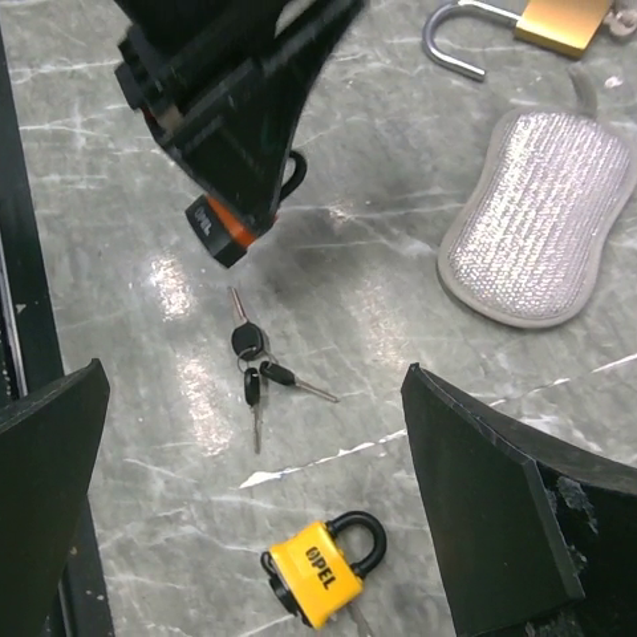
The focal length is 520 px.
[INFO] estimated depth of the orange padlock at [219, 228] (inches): 11.1
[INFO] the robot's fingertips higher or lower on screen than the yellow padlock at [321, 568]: higher
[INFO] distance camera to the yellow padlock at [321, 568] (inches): 11.3
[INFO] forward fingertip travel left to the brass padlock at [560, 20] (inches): 12.3
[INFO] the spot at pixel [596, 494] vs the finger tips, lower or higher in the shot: lower
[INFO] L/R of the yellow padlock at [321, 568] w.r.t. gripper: right
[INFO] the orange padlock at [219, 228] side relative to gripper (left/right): left
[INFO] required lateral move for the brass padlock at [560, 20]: right
